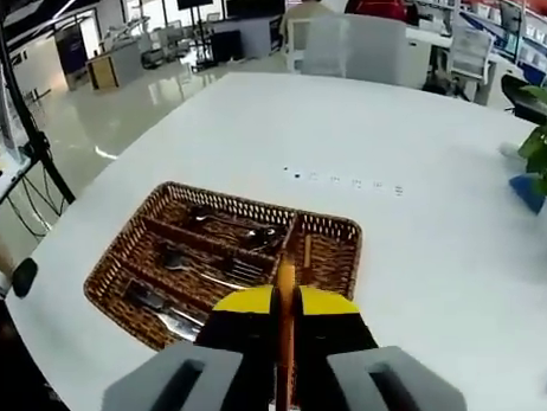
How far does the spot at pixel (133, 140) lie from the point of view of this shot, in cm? 230 centimetres or so.
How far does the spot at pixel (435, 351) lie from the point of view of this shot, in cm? 24 centimetres or so.
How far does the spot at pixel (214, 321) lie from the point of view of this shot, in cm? 8 centimetres or so.
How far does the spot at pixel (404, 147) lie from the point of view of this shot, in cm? 52 centimetres or so.
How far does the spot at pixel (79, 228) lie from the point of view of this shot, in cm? 43 centimetres or so.
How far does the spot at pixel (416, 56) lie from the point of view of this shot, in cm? 190 centimetres or so.
